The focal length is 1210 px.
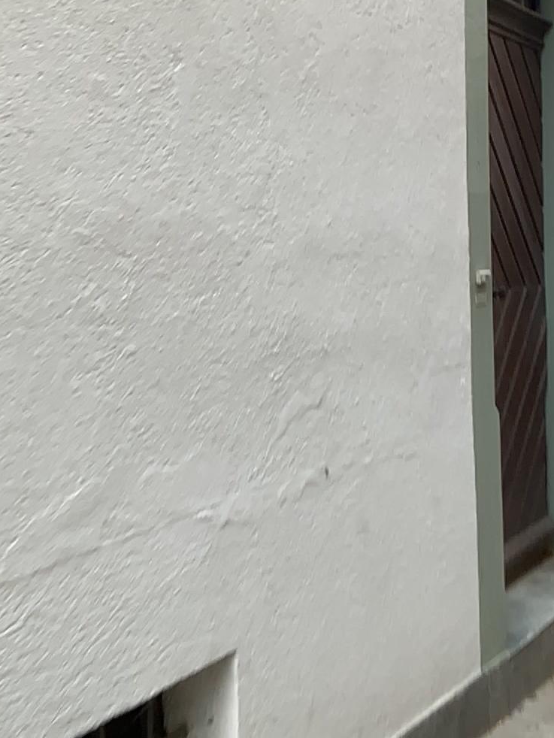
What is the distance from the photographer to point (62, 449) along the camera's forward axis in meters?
2.09

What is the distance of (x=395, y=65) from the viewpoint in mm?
3211

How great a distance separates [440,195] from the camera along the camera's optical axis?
137 inches

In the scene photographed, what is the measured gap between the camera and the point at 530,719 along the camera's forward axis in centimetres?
396

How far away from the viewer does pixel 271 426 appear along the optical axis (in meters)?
2.71

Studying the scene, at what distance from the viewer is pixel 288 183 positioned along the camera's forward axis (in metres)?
2.74

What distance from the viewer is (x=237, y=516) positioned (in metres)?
2.60

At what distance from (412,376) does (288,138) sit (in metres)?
0.90

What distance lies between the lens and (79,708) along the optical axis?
2141 mm

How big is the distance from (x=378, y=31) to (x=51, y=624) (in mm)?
1801

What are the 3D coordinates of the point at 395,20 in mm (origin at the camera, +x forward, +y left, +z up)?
(3208, -322, 942)

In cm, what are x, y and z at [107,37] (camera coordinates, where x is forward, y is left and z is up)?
(215, 31, 61)

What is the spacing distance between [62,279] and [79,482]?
0.36m

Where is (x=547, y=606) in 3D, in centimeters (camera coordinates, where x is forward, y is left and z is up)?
(450, -97, -85)

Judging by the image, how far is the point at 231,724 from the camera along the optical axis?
261cm
